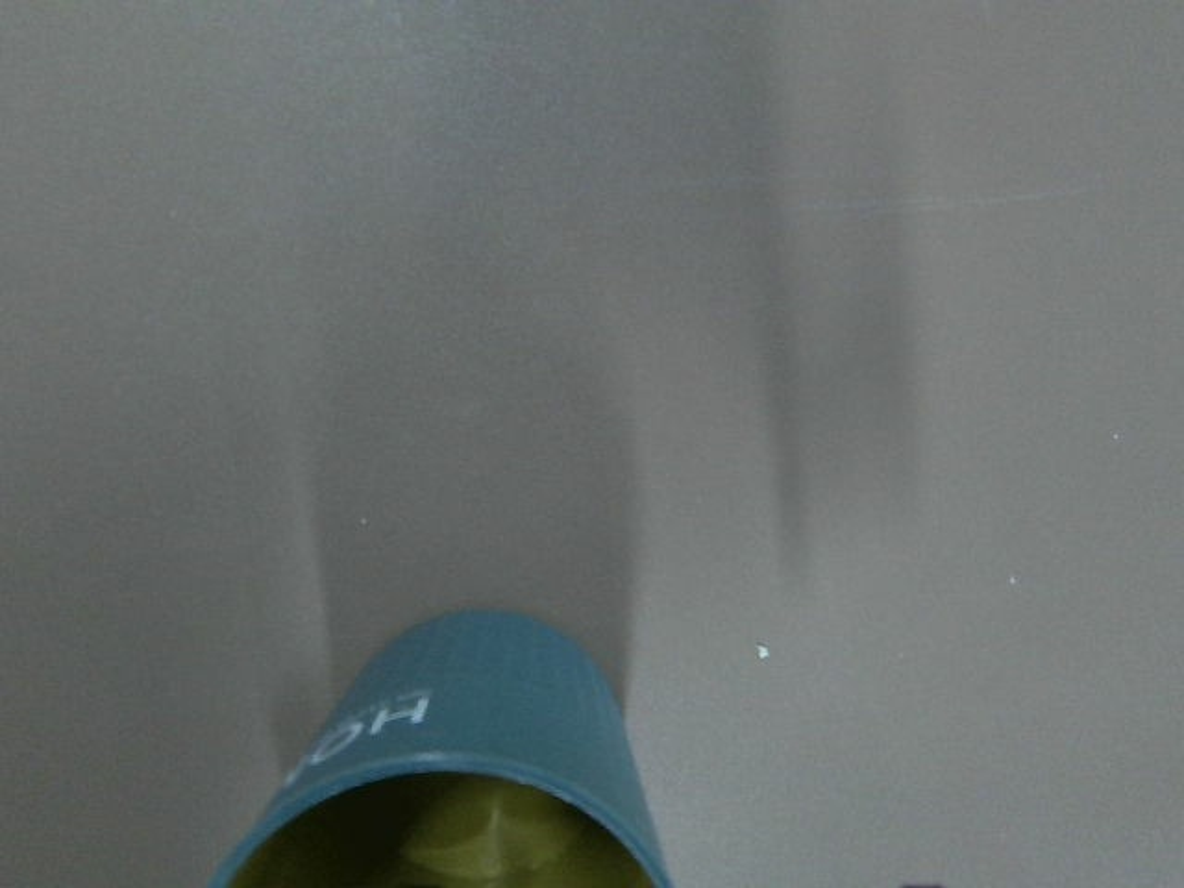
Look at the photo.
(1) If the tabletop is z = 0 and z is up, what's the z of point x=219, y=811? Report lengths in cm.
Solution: 0.0 cm
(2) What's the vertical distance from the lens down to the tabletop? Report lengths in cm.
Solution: 22.5 cm
